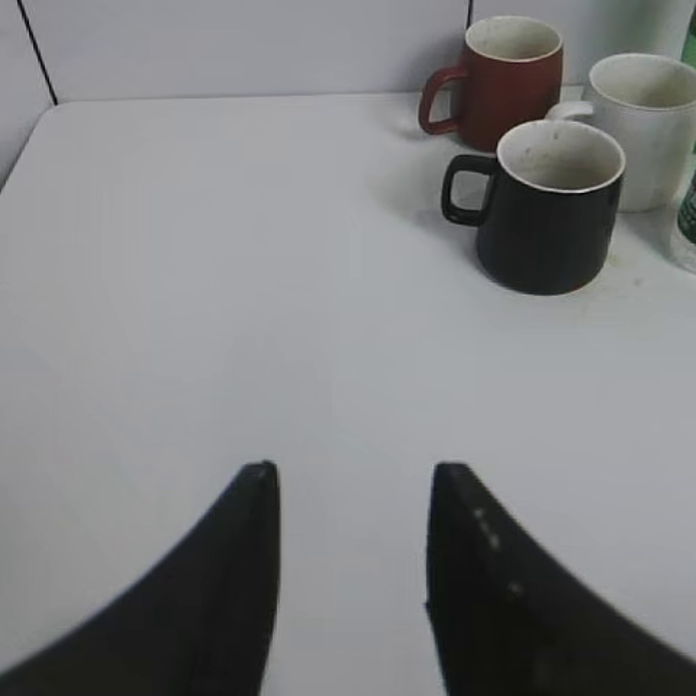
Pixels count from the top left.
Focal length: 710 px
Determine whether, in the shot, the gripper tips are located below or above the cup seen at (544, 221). below
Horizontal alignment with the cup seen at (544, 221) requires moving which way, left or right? right
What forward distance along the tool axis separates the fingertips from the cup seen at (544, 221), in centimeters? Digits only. 34.2
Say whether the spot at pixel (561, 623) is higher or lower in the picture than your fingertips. lower
